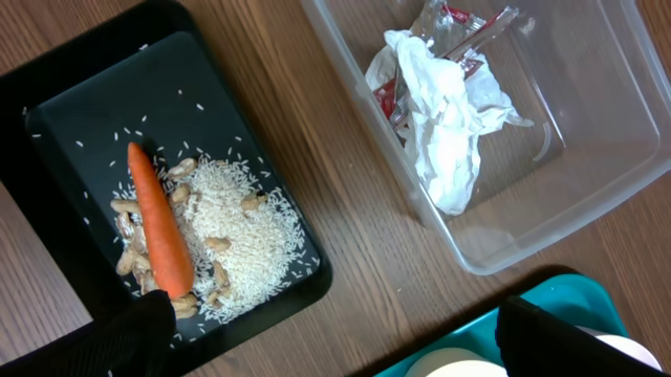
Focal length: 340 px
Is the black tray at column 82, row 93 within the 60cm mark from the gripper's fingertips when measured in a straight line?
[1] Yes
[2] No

[1] Yes

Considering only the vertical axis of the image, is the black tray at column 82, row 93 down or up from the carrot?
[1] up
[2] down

[1] up

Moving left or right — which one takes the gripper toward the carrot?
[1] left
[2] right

[1] left

